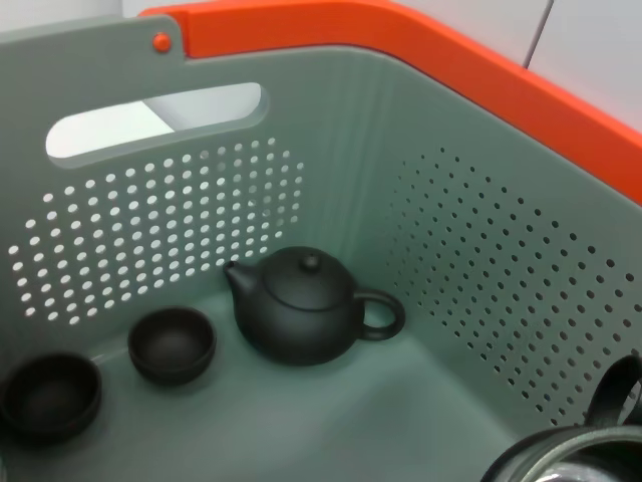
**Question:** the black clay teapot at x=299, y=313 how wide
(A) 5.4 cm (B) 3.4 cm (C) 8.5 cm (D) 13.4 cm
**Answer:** (C) 8.5 cm

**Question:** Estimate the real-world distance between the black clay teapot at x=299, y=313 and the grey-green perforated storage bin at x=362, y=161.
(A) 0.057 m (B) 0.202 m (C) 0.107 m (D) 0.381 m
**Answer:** (C) 0.107 m

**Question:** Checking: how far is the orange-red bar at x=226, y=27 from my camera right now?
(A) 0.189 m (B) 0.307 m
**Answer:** (B) 0.307 m

